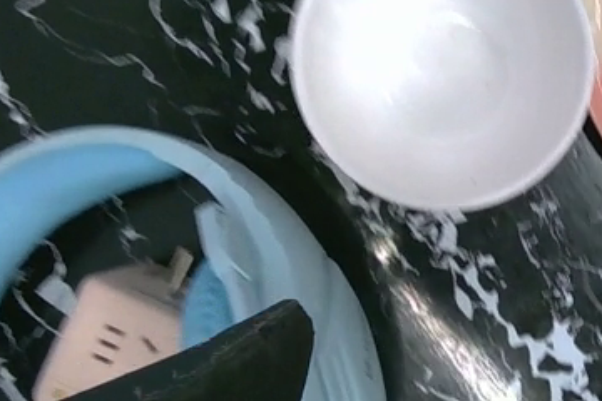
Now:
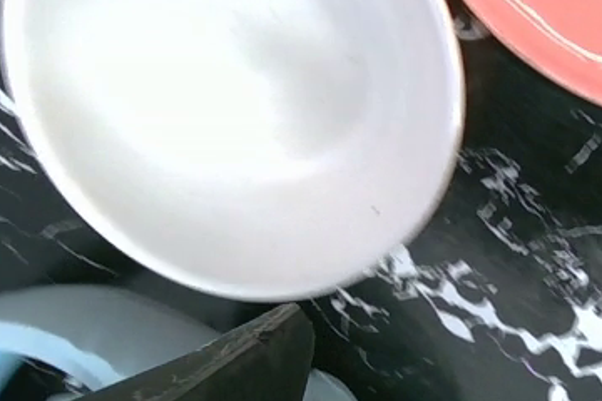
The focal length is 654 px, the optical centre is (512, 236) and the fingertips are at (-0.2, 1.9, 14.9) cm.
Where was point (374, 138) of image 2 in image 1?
[484, 139]
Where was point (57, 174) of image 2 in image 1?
[297, 55]
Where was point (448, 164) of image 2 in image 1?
[541, 172]
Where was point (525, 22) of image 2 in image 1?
out of view
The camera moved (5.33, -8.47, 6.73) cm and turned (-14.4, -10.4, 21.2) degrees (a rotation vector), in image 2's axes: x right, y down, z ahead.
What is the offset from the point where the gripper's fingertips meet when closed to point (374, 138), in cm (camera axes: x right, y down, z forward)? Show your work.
Match in image 1: (484, 139)
Lens distortion: small
Corrected for the turn = (484, 139) rotated by (14.4, 10.4, -21.2) degrees = (536, -41)
Parallax in y = -41 - 138 = -179 px
Pixels from centre = -41 - 236 = -277 px
Depth = (focal length × move down - pixels from centre × move ahead) / parallax = (654 × (-8.47) - (-277) × 6.73) / (-179) = (-5539.38 - (-1864.21)) / (-179) = -3675.17 / (-179) = 20.5 cm
Right of the camera = (x - centre x) × depth / focal length = (374 - 512) × 20.5 / 654 = -4.3 cm
Down from the camera = (y - centre y) × depth / focal length = (138 - 236) × 20.5 / 654 = -3.1 cm
From the fingertips = (right, down, depth) - fingertips = (-4.3, -3.1, 20.5) - (-0.2, 1.9, 14.9) = (-4.1, -5.0, 5.6) cm
Between the fingers? no
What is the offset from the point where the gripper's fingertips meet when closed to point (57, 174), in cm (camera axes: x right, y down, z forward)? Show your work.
Match in image 1: (297, 55)
Lens distortion: small
Corrected for the turn = (297, 55) rotated by (14.4, 10.4, -21.2) degrees = (325, -44)
Parallax in x = 325 - 57 = 268 px
Pixels from centre = 325 - 512 = -187 px
Depth = (focal length × move right - pixels from centre × move ahead) / parallax = (654 × 5.33 - (-187) × 6.73) / 268 = (3485.82 - (-1258.51)) / 268 = 4744.33 / 268 = 17.7 cm
Right of the camera ≈ -12.5 cm
Down from the camera ≈ -1.7 cm
From the fingertips = (right, down, depth) - fingertips = (-12.5, -1.7, 17.7) - (-0.2, 1.9, 14.9) = (-12.3, -3.6, 2.8) cm
Between the fingers? no
